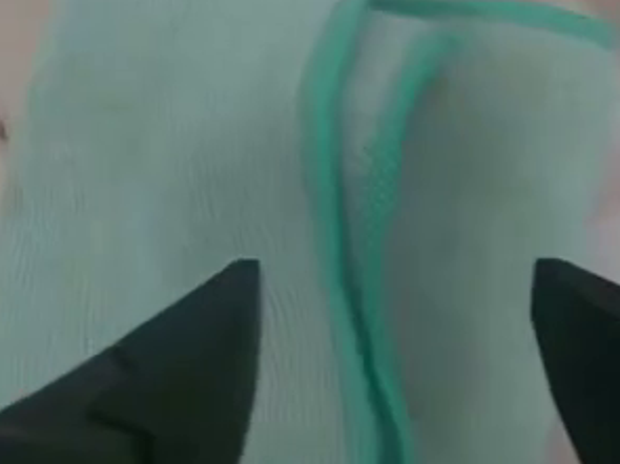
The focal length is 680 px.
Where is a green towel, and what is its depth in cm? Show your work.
Position in the image: (286, 162)
Opposite edges: (10, 159), (550, 256)
Size in pixels = sqrt((550 - 10)^2 + (256 - 159)^2) = 549 px
Actual size: about 15.0 cm
Distance = focal length * actual size / size in pixels = 680 * 15.0 / 549 = 18.6 cm
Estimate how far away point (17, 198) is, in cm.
18.8
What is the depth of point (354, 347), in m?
0.166
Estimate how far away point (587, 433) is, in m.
0.088
